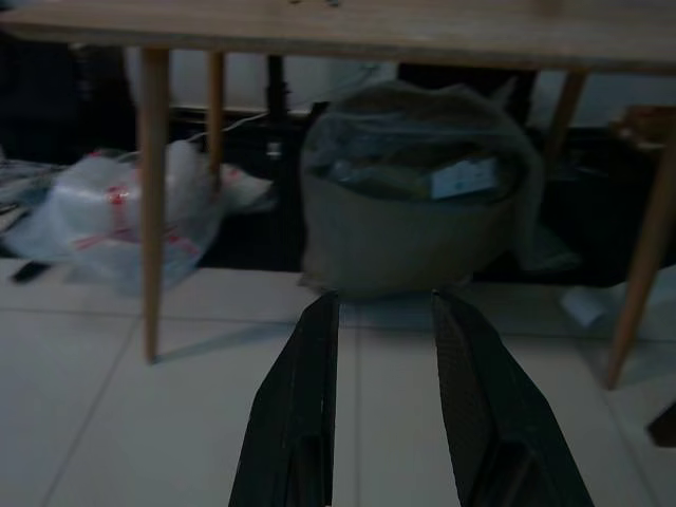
The picture puts the spot at [205, 337] at a depth of 0.949m.
From the viewpoint of this photo, the spot at [78, 310] is 0.997m away.
The camera depth at the spot at [645, 398] is 0.864m.
Along the camera's viewing axis, the spot at [74, 282] is 1.065m out.
Of the spot at [597, 310] and the spot at [411, 167], the lower depth value goes to the spot at [411, 167].
The straight-line distance between the spot at [411, 167] and the spot at [597, 310] is 0.577m.
